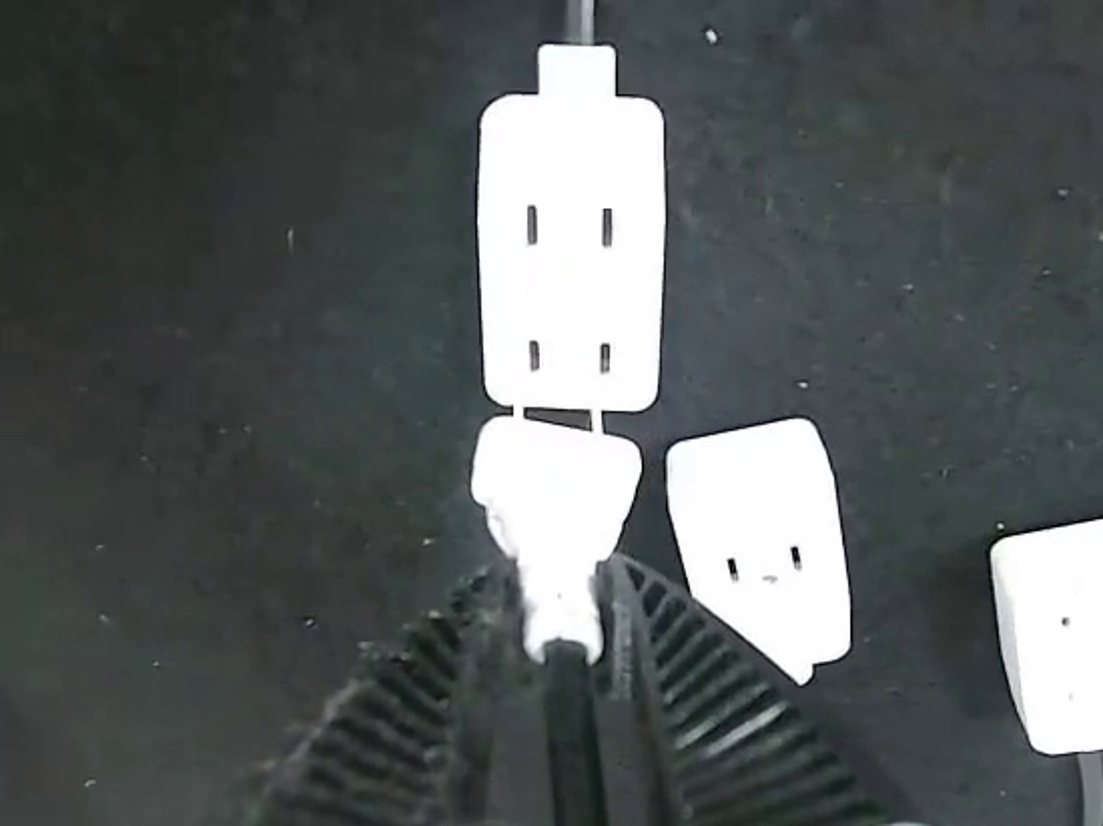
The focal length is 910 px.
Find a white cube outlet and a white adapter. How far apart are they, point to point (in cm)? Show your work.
White cube outlet: at (1085, 634), depth: about 17.6 cm
White adapter: at (759, 542), depth: about 16.9 cm
Gap in the image plane: about 6.6 cm
Depth gap = 17.6 - 16.9 = 0.7 cm
Distance = sqrt(gap in the image plane^2 + depth gap^2) = sqrt(6.6^2 + 0.7^2) = 6.6 cm
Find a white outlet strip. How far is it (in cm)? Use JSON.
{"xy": [574, 219], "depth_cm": 14.3}
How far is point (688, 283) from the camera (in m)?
0.166
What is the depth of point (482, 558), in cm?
19.6
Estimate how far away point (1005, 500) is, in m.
0.185
